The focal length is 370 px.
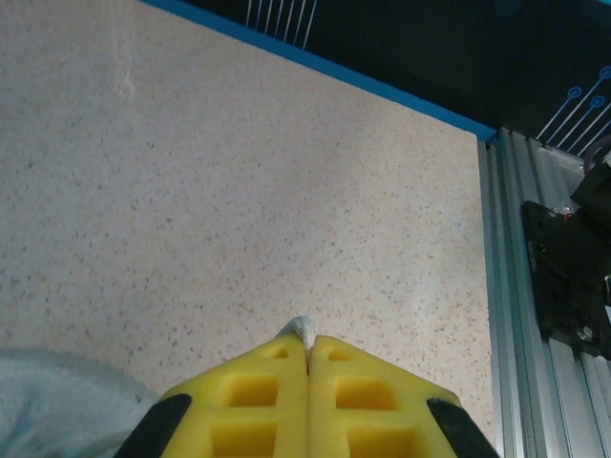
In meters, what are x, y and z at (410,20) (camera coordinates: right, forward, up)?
(0.164, 0.574, 0.324)

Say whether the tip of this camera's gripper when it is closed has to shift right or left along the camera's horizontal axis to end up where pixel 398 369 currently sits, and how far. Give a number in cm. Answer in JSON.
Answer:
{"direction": "right", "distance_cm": 1.8}

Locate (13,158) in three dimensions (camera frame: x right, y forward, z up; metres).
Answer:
(-0.249, 0.314, 0.059)

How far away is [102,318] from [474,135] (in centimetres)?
56.3

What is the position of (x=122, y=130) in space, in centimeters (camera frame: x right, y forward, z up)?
(-18.6, 37.5, 10.0)

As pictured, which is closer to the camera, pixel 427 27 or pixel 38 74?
pixel 38 74

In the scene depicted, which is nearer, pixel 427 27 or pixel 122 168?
pixel 122 168

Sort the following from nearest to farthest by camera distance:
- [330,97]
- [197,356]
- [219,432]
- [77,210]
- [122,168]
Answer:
[219,432] < [197,356] < [77,210] < [122,168] < [330,97]

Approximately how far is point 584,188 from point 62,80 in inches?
21.13

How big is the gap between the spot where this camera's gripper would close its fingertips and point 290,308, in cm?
19.4

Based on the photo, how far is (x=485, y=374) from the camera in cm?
28.9

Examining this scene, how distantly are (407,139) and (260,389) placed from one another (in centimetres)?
49.1

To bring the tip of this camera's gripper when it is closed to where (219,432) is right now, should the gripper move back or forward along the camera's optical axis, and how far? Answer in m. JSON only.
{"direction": "back", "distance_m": 0.034}

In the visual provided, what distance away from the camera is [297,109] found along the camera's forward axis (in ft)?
1.621

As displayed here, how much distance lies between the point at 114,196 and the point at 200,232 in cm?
8.1

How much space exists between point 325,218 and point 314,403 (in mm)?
301

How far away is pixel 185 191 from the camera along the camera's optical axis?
0.340 metres

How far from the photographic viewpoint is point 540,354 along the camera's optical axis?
317 mm

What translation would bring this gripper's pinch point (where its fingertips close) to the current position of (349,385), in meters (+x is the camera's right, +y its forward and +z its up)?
(0.007, -0.022, 0.004)

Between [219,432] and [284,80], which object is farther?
[284,80]

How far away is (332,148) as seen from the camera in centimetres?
45.1

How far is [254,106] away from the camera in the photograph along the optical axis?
18.51 inches

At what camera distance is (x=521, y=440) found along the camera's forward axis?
0.261 meters

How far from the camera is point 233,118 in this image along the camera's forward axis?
1.443 feet

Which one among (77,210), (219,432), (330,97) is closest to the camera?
(219,432)

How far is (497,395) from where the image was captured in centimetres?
28.0

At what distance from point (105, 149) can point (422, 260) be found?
32.1cm
